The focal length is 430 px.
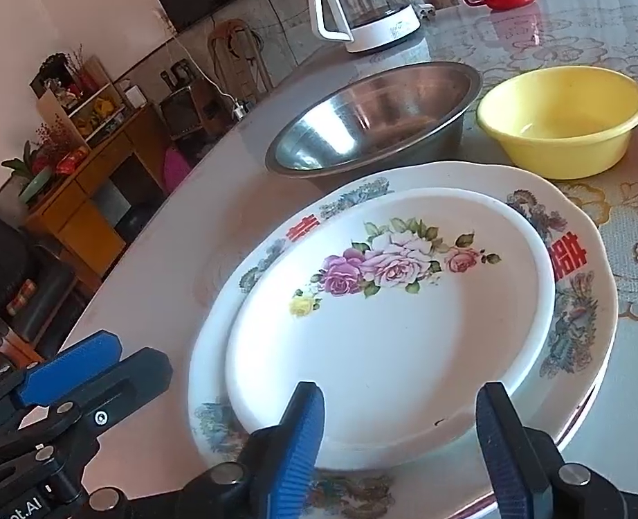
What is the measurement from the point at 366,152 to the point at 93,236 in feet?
8.668

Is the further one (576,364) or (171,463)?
(171,463)

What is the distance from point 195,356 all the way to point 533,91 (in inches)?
11.29

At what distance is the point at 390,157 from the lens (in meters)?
0.247

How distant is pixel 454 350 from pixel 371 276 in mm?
70

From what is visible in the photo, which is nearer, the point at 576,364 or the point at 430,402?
the point at 576,364

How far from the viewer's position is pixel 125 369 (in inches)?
5.67

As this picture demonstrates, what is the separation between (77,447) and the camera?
0.111 m

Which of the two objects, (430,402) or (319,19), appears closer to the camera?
(430,402)

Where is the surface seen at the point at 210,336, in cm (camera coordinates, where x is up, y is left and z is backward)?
(-4.0, 5.9, -22.1)

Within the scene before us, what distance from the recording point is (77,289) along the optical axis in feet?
8.256

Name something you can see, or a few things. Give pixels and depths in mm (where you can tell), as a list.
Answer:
- small rose-patterned plate (395, 322): 196 mm
- yellow bowl (561, 128)
- steel bowl (374, 121): 353 mm

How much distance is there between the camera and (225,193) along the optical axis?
1.525ft

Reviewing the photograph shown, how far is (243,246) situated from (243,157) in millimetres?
209

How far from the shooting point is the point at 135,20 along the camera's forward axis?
91.15 inches

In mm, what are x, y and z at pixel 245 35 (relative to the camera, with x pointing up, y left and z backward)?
(1227, 450, -2113)

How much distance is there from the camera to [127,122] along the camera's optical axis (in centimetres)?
266.3

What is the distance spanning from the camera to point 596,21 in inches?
15.80
